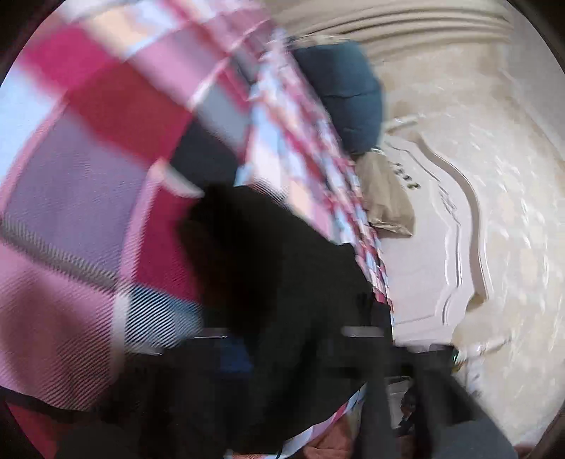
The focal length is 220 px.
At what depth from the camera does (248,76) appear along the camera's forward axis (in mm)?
227

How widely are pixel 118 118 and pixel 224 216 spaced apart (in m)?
0.083

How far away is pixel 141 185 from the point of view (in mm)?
85

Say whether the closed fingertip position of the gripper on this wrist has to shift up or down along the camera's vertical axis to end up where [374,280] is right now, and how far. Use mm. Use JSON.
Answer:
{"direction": "down", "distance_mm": 100}

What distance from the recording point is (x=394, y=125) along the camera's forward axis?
1283mm

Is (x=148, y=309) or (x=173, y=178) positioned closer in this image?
(x=148, y=309)

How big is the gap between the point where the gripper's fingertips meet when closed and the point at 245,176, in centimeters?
9.6

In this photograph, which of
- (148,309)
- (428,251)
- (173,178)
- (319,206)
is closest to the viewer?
(148,309)

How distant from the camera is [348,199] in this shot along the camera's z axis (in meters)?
0.606

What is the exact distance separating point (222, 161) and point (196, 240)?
2.62 inches

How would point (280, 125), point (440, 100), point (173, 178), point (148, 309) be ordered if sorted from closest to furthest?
point (148, 309)
point (173, 178)
point (280, 125)
point (440, 100)

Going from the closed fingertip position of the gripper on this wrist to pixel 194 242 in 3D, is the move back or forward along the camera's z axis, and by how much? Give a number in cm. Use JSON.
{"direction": "back", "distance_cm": 2.2}

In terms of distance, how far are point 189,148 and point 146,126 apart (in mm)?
33

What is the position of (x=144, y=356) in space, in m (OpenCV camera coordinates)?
(-0.058, 0.050, 0.066)

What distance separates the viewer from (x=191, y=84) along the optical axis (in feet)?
0.409

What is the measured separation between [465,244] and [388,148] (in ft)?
2.594

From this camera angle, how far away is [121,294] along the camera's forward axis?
0.218 ft

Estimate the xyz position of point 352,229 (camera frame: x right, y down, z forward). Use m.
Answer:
(0.172, -0.018, 0.528)

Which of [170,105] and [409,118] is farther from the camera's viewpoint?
[409,118]

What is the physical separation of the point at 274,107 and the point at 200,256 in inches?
10.56

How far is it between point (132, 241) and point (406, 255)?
42.57 inches

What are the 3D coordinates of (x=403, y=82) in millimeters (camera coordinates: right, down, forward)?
(883, -1150, 1113)

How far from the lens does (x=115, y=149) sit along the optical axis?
72 mm

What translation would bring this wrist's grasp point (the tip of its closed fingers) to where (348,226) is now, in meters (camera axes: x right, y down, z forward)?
(0.149, -0.058, 0.358)

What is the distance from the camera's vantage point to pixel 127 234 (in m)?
0.075

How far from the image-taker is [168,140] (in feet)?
0.336

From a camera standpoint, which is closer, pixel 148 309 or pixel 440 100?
pixel 148 309
